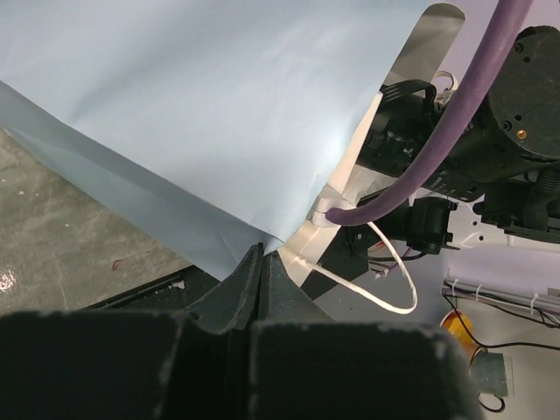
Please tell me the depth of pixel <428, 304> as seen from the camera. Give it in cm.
79.9cm, roughly.
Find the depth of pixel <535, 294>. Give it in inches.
29.1in from the camera.
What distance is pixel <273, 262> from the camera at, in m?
Roughly 0.119m.
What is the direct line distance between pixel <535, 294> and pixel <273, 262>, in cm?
Straight line: 85.2cm.
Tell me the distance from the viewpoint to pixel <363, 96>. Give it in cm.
Maybe 14.7cm.
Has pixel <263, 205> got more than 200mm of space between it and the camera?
nope
